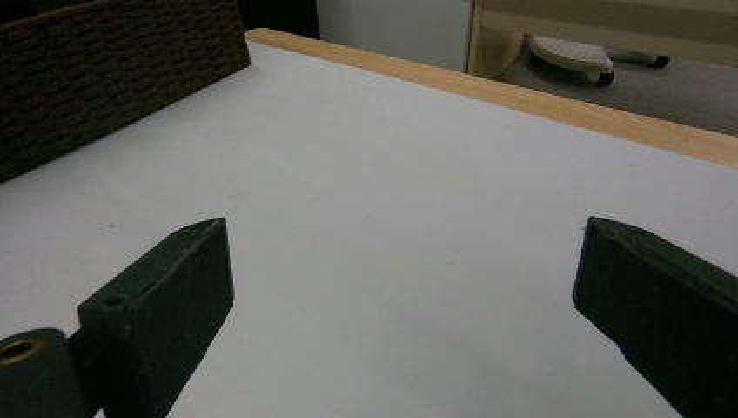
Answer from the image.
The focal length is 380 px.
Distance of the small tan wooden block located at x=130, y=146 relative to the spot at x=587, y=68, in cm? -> I can't find the small tan wooden block in this picture.
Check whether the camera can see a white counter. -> yes
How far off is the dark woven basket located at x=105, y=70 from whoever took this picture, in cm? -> The estimated depth of the dark woven basket located at x=105, y=70 from the camera is 40.0 cm.
